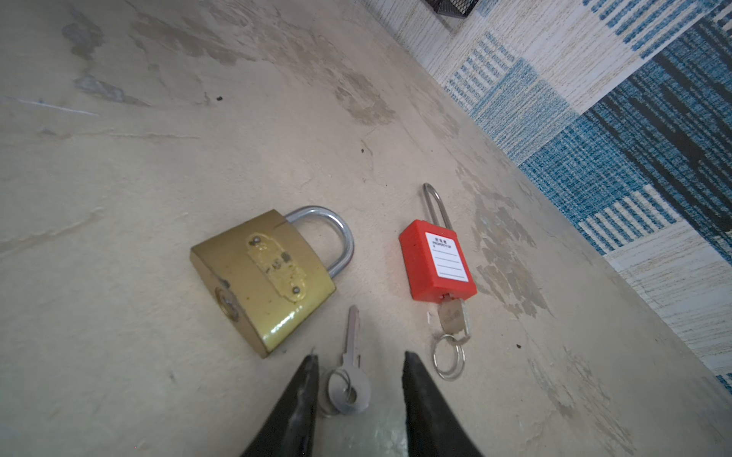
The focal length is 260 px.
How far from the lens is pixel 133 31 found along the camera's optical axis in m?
0.15

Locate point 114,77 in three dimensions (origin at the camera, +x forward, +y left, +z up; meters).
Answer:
(0.132, 0.127, 0.071)

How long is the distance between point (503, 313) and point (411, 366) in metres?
0.15

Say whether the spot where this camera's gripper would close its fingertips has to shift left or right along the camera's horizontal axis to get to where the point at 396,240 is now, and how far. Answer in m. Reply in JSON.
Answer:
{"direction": "right", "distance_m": 0.025}

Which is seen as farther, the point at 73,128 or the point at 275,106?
the point at 275,106

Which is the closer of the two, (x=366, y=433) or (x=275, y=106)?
(x=366, y=433)

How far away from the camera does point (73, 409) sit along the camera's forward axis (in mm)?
72

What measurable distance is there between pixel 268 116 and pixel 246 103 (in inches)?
0.63

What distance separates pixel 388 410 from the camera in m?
0.12

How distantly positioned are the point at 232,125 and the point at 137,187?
6.5 centimetres

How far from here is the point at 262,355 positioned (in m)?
0.10

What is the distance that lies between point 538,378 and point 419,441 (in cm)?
15.6

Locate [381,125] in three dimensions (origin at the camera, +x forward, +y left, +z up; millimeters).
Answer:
(258, -19, 93)

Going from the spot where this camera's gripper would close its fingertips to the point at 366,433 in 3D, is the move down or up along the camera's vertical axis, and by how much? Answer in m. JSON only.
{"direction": "down", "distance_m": 0.031}

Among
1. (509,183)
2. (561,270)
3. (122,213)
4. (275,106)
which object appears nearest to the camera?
(122,213)

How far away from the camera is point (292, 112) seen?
194 mm

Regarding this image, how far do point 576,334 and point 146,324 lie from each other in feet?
1.07

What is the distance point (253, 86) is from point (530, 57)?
0.45m

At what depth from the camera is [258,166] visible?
15.0cm

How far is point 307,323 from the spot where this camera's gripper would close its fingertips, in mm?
35

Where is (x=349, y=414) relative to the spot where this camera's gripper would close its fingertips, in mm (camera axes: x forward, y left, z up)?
(12, 4, -23)

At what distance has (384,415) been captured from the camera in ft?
0.38

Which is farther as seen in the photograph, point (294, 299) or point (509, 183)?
point (509, 183)

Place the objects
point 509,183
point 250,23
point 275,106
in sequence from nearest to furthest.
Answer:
1. point 275,106
2. point 250,23
3. point 509,183

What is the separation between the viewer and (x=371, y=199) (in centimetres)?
19.0

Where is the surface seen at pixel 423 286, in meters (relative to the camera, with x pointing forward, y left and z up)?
(0.151, -0.036, -0.034)

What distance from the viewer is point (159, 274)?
99 mm
